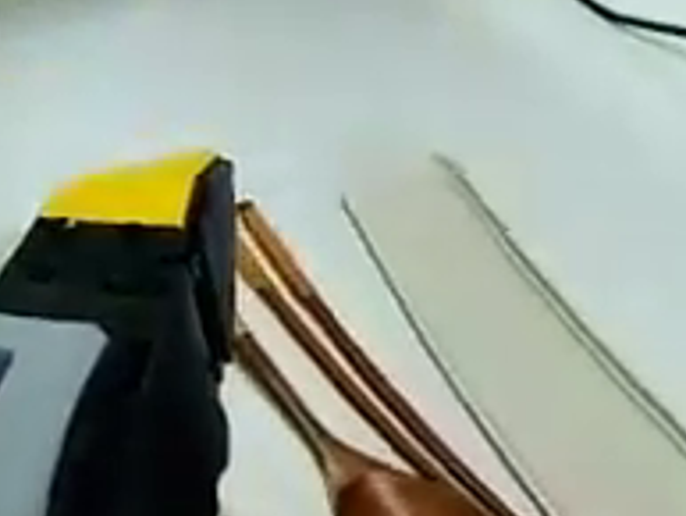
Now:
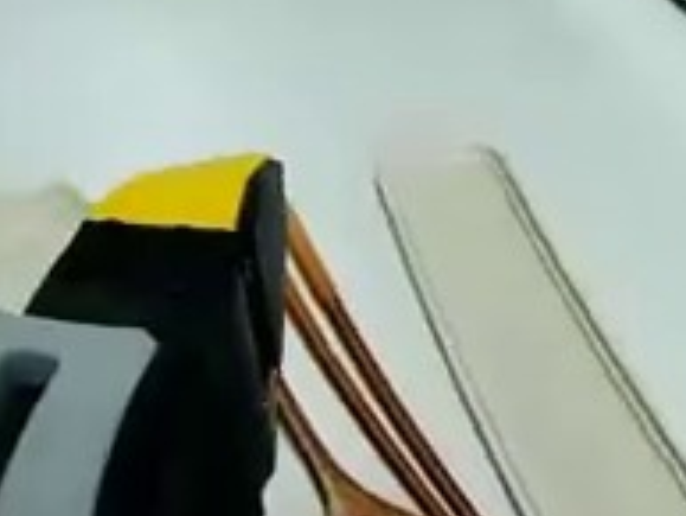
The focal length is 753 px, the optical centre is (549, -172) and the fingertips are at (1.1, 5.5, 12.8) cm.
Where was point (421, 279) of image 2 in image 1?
[393, 276]
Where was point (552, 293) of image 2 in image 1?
[514, 273]
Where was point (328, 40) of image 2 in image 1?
[286, 90]
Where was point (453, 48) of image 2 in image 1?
[400, 81]
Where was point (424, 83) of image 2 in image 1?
[378, 114]
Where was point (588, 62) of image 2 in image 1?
[526, 76]
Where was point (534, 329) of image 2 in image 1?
[501, 304]
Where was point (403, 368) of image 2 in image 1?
[383, 349]
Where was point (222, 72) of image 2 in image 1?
[191, 131]
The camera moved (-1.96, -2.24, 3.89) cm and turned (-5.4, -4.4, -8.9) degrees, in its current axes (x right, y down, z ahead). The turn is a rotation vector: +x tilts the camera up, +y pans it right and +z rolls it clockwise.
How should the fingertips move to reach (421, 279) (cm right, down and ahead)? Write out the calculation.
Same point in image 1: (393, 276)
Lens distortion: significant, but it mostly cancels in the depth
With the camera's turn undone = (393, 276) rotated by (5.4, 4.4, 8.9) degrees = (401, 156)
Parallax in y = 156 - 279 = -123 px
Pixels from centre = 156 - (-172) = 328 px
Depth = (focal length × move down - pixels from centre × move ahead) / parallax = (753 × (-2.24) - 328 × 3.89) / (-123) = (-1686.72 - 1275.92) / (-123) = -2962.64 / (-123) = 24.1 cm
Right of the camera ≈ -4.7 cm
Down from the camera ≈ 16.8 cm
Offset = (right, down, depth) - fingertips = (-4.7, 16.8, 24.1) - (1.1, 5.5, 12.8) = (-5.8, 11.3, 11.3) cm
Between the fingers? no
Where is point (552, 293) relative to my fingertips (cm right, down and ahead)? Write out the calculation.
Same point in image 1: (514, 273)
Lens distortion: too large to triangulate
Depth ≈ 23.8 cm
Right of the camera ≈ 0.1 cm
Down from the camera ≈ 17.0 cm
Offset = (right, down, depth) - fingertips = (0.1, 17.0, 23.8) - (1.1, 5.5, 12.8) = (-1.0, 11.5, 11.0) cm
Between the fingers? no
